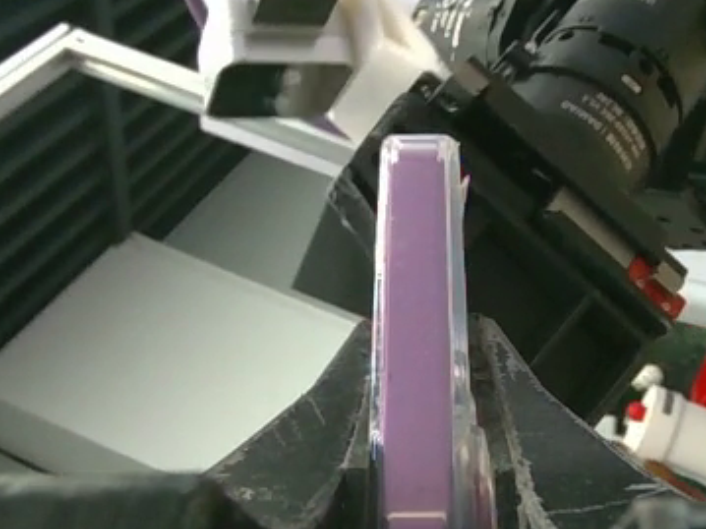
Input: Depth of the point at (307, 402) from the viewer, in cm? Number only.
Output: 11.8
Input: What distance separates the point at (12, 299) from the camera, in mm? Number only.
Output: 3200
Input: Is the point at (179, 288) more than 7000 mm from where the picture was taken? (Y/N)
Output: N
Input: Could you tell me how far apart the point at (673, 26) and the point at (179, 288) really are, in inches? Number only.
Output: 129.4
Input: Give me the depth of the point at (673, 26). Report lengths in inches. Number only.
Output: 10.7
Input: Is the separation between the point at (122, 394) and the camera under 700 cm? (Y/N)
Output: Y
